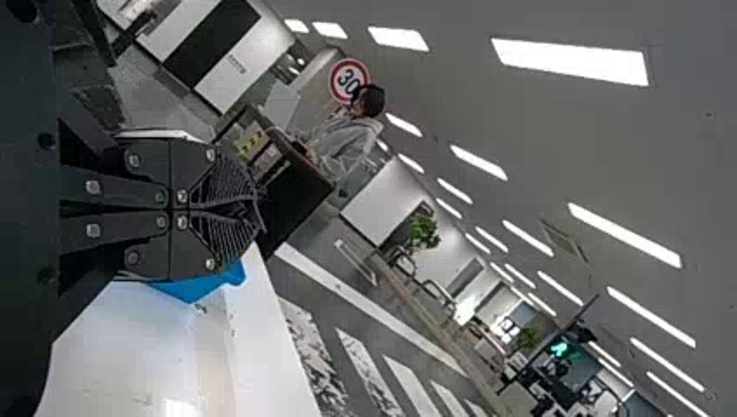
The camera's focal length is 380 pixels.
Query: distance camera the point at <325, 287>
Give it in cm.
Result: 418.0 cm
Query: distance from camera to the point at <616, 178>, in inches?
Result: 133.9 in
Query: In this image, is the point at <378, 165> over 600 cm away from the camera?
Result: yes
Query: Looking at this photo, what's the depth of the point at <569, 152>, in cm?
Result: 367.4 cm
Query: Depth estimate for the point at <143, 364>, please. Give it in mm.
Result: 376 mm
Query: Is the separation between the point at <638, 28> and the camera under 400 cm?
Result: yes
